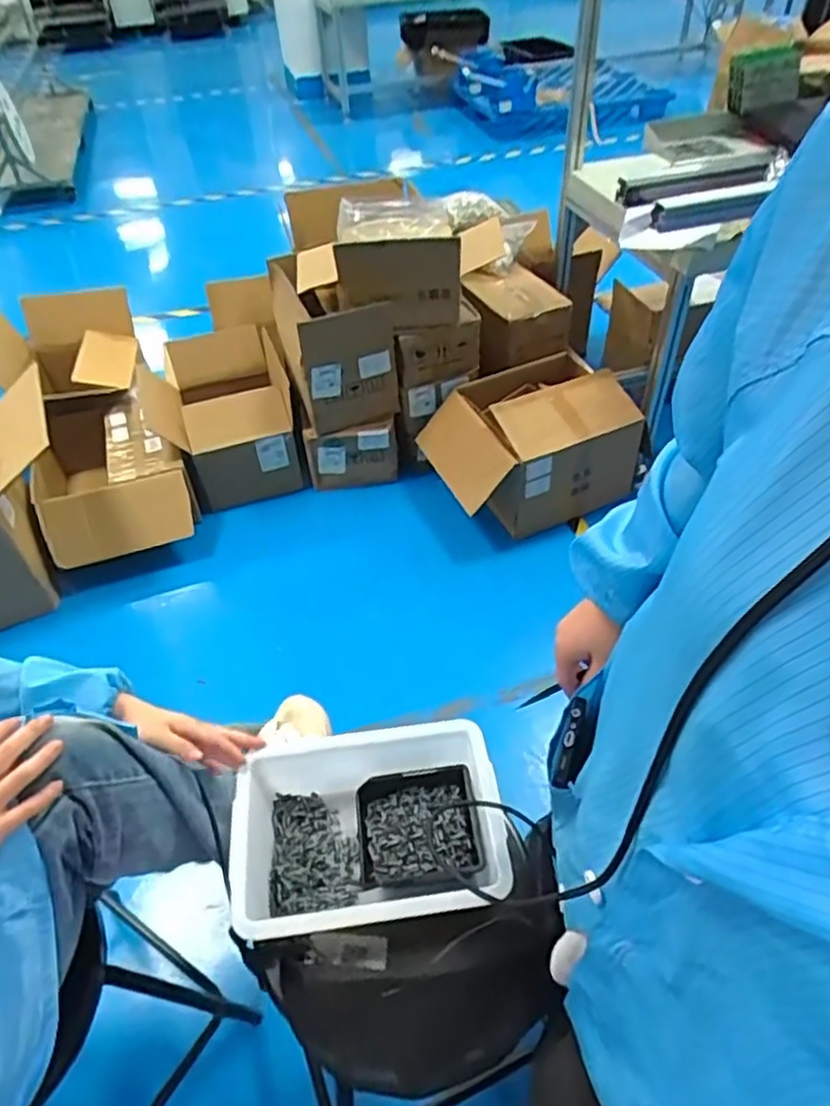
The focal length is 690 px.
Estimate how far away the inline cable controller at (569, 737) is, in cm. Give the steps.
Endpoints: (589, 702), (552, 787)
Actual size ≈ 7.6 cm
Apparent size = √((589 - 552)² + (787 - 702)²) = 93 px
Distance from the camera = focal length × actual size / apparent size = 690 × 7.6 / 93 = 56.4 cm
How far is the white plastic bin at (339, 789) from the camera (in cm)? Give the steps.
Endpoints: (228, 864), (506, 817)
Actual size ≈ 31.6 cm
Apparent size = √((506 - 228)² + (864 - 817)²) = 282 px
Distance from the camera = focal length × actual size / apparent size = 690 × 31.6 / 282 = 77.3 cm
